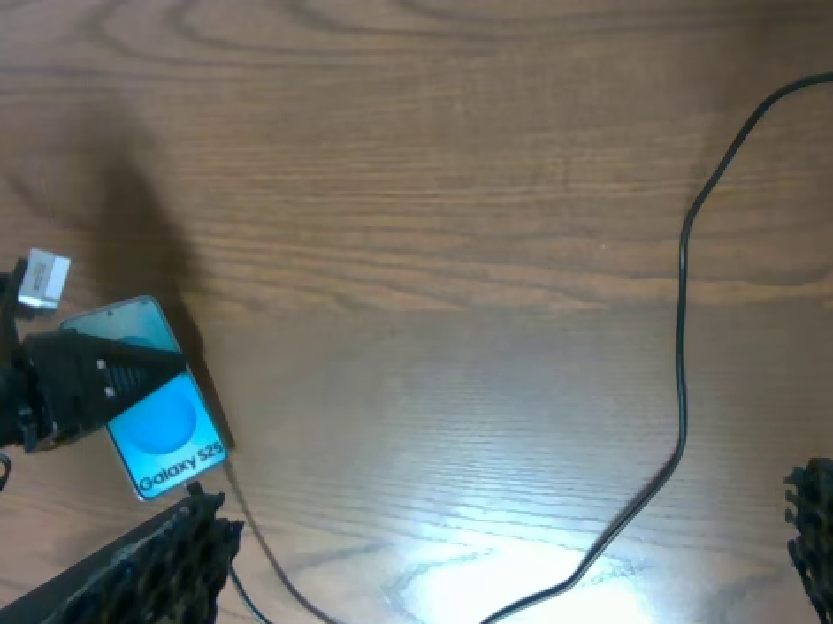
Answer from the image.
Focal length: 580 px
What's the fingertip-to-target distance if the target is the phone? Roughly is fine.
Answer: The gap is 42 cm.
